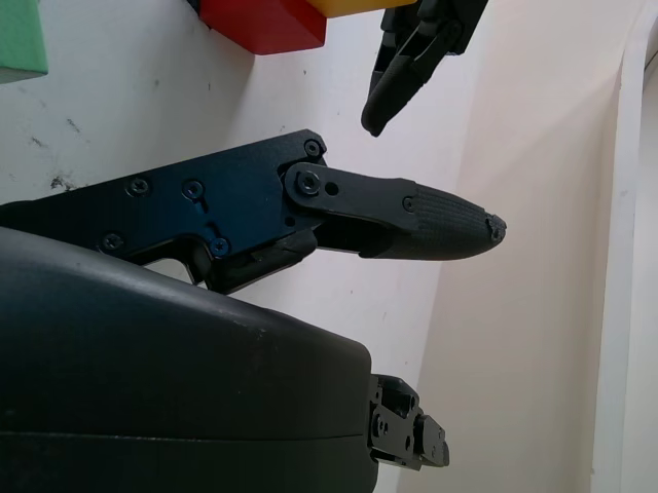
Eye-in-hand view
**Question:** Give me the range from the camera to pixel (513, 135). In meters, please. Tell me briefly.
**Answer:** The depth of pixel (513, 135) is 0.626 meters.

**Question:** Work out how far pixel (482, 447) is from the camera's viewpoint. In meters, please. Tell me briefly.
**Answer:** In camera coordinates, pixel (482, 447) has a depth of 0.503 meters.

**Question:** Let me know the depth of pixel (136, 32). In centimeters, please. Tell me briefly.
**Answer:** The distance between the lens and pixel (136, 32) is 18.0 centimeters.

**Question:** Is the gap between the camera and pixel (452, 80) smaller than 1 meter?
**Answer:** Yes

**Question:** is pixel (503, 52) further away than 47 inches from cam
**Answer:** No

